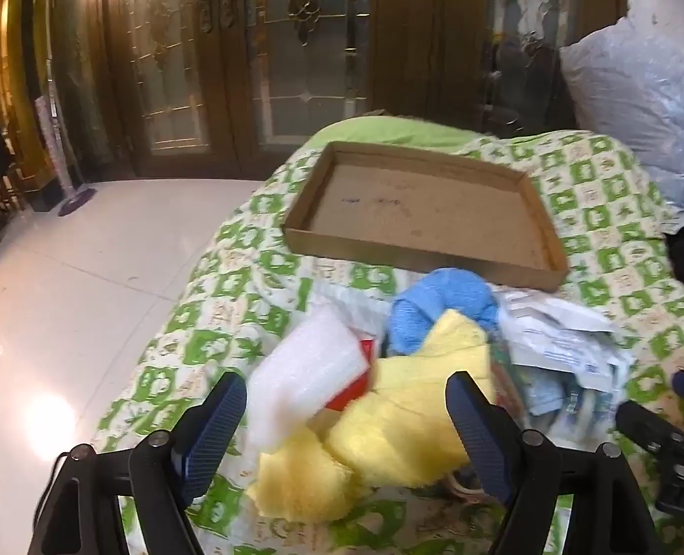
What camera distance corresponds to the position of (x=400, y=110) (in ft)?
3.719

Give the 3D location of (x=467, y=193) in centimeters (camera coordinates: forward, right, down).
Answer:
(42.3, 18.8, -12.8)

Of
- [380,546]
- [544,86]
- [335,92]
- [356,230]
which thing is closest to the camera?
[380,546]

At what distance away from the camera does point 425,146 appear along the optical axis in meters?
0.531

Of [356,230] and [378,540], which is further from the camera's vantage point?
[356,230]

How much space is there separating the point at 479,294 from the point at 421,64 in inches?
44.81

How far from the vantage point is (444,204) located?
0.404m

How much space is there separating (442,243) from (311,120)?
1.185 m

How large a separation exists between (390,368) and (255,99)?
149.0cm

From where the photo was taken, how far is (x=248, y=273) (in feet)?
1.012

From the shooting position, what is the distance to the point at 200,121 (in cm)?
140.2

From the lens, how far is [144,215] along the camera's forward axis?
1367 mm

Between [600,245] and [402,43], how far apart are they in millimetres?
1068

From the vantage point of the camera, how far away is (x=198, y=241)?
1.187 metres

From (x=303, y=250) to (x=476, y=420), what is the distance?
279 mm

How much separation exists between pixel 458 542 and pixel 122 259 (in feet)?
4.843

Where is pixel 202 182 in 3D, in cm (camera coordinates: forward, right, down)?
(158.1, -80.8, -55.7)

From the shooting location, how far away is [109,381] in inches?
28.23

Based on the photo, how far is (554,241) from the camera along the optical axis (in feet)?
1.033

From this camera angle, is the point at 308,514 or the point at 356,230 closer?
the point at 308,514

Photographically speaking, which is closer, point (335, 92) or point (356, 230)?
point (356, 230)

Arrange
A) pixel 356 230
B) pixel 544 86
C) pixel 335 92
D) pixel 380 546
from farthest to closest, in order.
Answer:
1. pixel 335 92
2. pixel 544 86
3. pixel 356 230
4. pixel 380 546

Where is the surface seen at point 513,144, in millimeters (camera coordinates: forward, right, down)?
(461, 312, -249)
